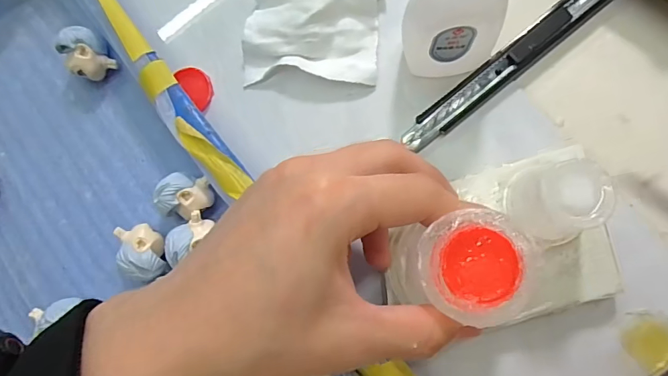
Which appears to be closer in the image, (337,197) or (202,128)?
(337,197)

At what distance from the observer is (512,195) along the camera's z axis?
199mm

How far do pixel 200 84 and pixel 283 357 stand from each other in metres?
0.16

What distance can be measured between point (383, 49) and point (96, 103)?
0.536 ft

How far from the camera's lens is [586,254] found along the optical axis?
0.19m

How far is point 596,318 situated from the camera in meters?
0.20

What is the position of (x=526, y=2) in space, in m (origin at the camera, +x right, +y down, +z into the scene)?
(0.103, -0.099, 0.224)

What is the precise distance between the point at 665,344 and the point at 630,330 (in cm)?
1.5

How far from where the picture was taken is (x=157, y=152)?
0.758ft

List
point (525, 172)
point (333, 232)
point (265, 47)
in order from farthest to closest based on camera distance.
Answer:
point (265, 47), point (525, 172), point (333, 232)

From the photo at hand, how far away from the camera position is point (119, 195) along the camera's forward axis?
0.746 ft

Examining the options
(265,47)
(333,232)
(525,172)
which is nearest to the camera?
(333,232)

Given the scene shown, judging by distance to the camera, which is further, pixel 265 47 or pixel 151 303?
pixel 265 47

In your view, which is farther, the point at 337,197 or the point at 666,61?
the point at 666,61

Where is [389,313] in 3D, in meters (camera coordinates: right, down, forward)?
(0.018, 0.042, 0.139)

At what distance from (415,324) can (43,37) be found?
10.28 inches

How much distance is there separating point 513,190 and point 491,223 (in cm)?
6.6

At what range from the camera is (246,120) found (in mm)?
228

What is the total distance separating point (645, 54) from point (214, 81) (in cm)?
22.5

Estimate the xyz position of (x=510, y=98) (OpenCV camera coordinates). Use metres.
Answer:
(0.091, -0.046, 0.215)

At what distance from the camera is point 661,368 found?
192 millimetres

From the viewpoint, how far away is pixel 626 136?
209mm

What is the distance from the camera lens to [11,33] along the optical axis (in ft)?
0.81
